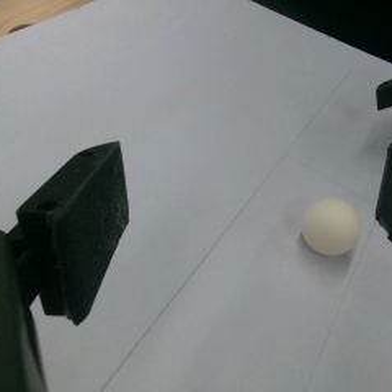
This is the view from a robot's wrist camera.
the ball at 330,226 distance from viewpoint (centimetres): 23.2
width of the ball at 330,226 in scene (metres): 0.039
